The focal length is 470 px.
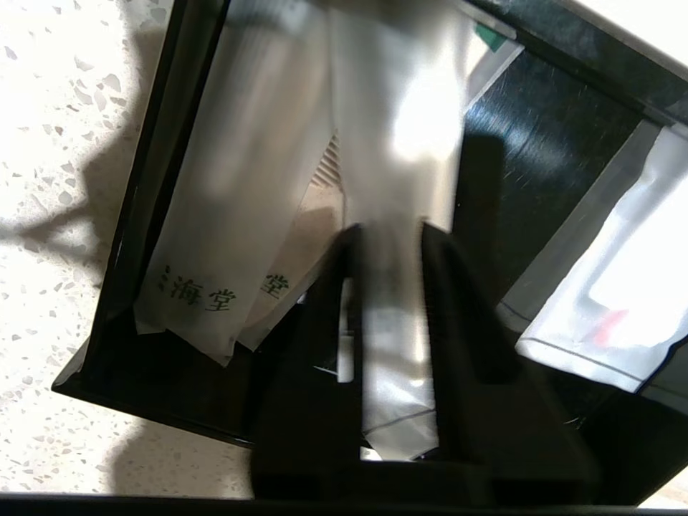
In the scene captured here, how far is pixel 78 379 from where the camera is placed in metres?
0.134

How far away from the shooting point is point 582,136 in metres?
0.148

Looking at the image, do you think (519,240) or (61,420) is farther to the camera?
(61,420)

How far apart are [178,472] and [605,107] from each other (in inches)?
9.27

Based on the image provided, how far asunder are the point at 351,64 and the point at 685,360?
16.5cm

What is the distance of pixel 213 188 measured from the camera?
0.137 m

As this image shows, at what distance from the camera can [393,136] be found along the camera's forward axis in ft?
0.406

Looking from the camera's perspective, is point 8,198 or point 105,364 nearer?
point 105,364

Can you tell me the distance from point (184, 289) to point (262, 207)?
0.035 m

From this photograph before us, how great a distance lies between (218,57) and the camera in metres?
0.124

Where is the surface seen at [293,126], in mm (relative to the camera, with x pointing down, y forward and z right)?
(-37, 131, -14)

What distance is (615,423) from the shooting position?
7.45 inches

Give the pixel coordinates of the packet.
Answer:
(396, 216)

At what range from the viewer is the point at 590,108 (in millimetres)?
144

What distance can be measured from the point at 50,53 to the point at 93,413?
147 mm

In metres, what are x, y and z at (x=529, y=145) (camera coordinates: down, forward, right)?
(-0.036, 0.150, 0.060)

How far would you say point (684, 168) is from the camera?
13.9 centimetres

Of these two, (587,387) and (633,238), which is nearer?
(633,238)
